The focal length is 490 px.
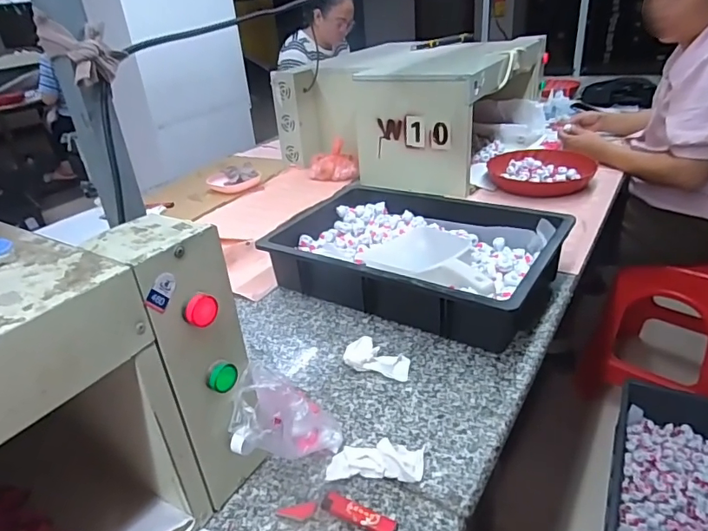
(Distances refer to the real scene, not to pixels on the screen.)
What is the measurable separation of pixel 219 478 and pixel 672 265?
1.512 m

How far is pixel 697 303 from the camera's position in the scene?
56.36 inches

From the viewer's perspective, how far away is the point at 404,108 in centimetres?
128.8

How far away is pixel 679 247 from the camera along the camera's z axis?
147.3 centimetres

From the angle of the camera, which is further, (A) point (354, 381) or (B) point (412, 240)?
(B) point (412, 240)

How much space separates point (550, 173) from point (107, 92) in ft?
3.837

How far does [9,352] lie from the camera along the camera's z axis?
306mm

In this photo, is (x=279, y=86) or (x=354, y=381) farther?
(x=279, y=86)

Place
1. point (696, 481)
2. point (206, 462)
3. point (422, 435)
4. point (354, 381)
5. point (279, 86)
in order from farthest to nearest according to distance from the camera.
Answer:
point (279, 86), point (696, 481), point (354, 381), point (422, 435), point (206, 462)

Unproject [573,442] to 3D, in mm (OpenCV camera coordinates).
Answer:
(676, 543, 1543)

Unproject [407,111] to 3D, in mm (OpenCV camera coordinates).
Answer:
(138, -401, 1288)

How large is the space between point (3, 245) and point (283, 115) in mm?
1351

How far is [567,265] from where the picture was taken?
912 mm

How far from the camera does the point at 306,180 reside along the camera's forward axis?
156.1 centimetres

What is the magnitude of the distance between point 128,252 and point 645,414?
5.210 ft

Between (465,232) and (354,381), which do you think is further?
(465,232)

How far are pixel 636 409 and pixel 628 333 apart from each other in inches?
26.37

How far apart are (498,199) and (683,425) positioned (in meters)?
0.901

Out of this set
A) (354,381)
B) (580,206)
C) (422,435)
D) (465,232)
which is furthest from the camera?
(580,206)

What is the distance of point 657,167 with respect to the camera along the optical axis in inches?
52.12

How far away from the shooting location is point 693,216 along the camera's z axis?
4.540 ft

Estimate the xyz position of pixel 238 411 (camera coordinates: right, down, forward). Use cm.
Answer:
(-11.3, 14.2, 47.7)

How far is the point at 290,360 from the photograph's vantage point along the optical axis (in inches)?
28.51
